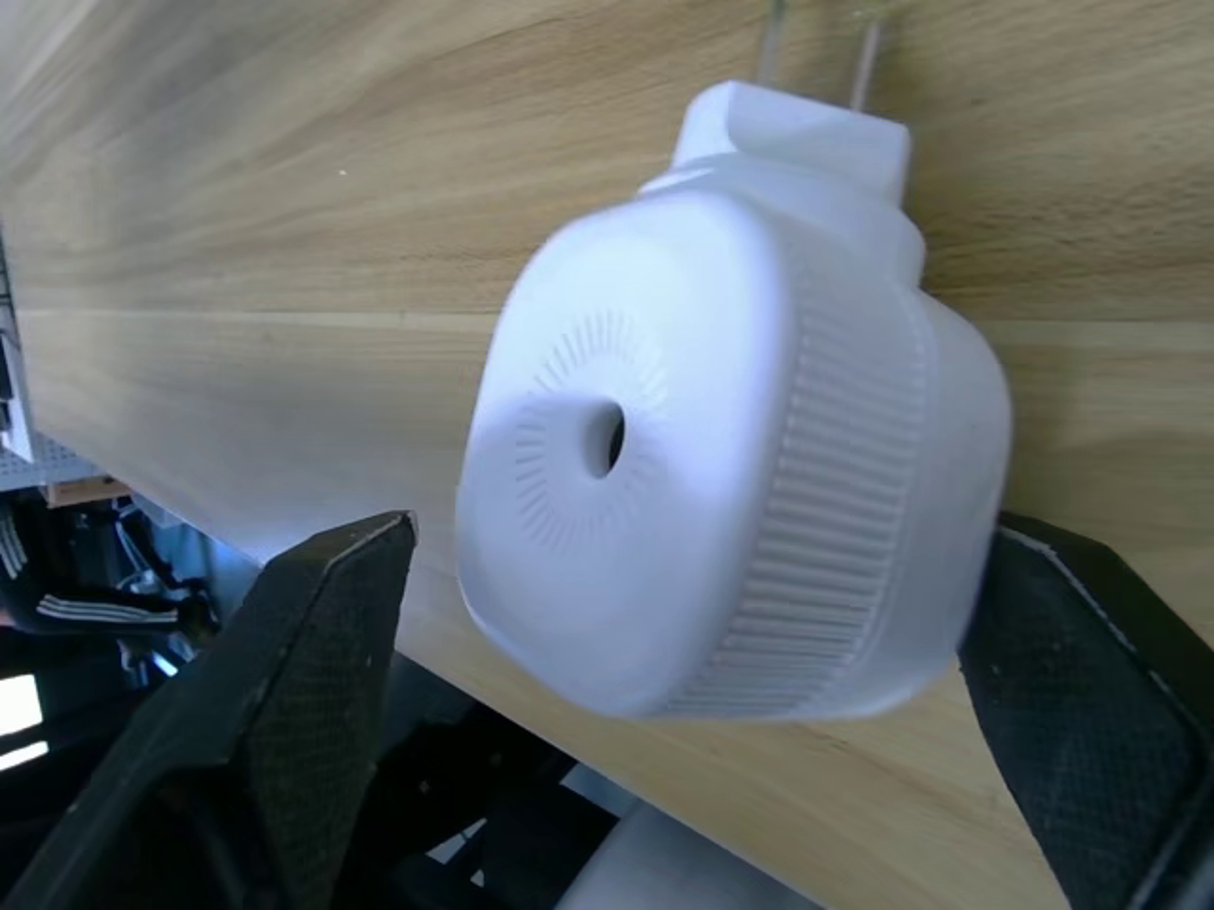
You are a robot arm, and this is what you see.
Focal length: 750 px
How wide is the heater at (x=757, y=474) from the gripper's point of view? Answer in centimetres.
About 6.8 centimetres, judging by the image.
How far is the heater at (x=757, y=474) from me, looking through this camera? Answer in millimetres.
Around 71 millimetres.
